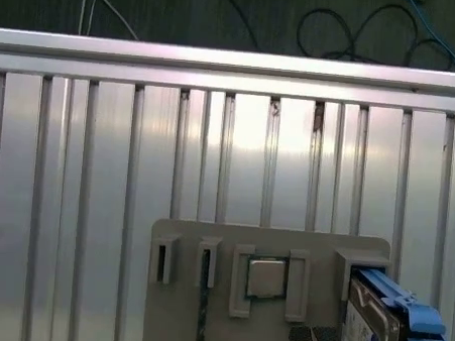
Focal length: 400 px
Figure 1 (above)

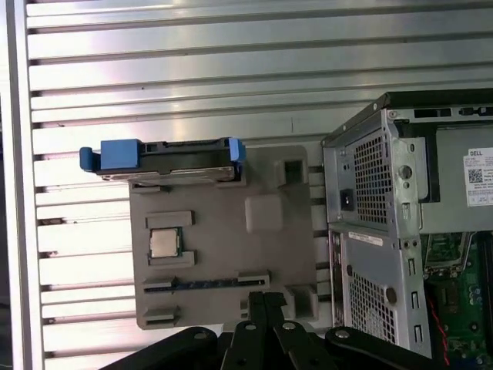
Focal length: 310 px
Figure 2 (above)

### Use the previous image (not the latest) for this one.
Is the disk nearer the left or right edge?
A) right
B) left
A

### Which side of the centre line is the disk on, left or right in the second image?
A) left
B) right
A

